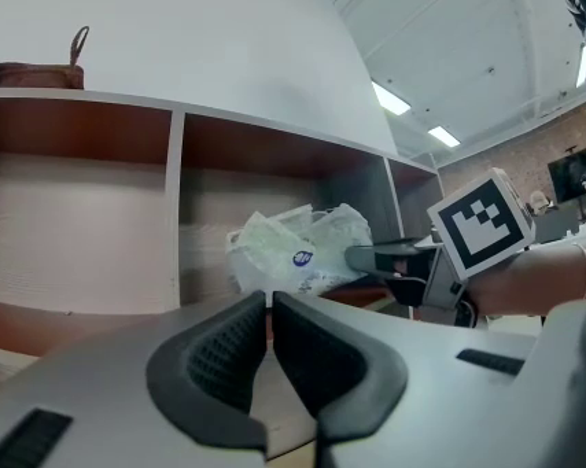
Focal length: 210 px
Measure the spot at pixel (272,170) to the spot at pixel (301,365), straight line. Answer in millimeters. approx. 282 millimeters
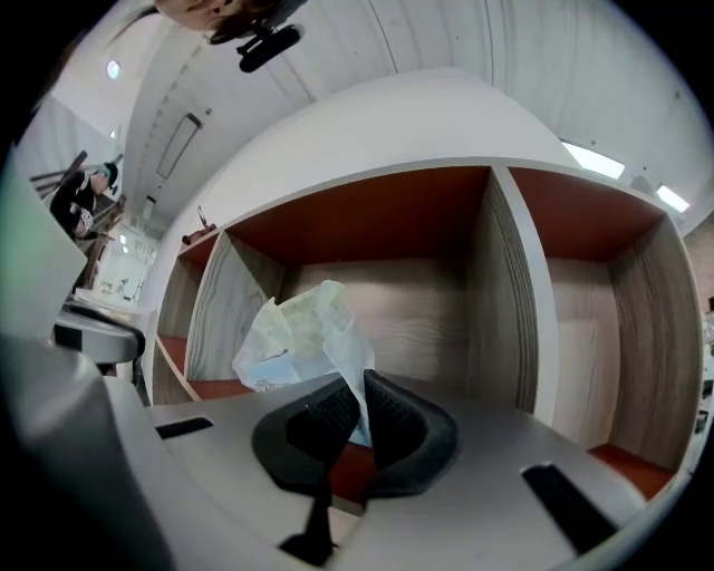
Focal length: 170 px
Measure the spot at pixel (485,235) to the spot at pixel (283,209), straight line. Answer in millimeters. approx. 192 millimeters
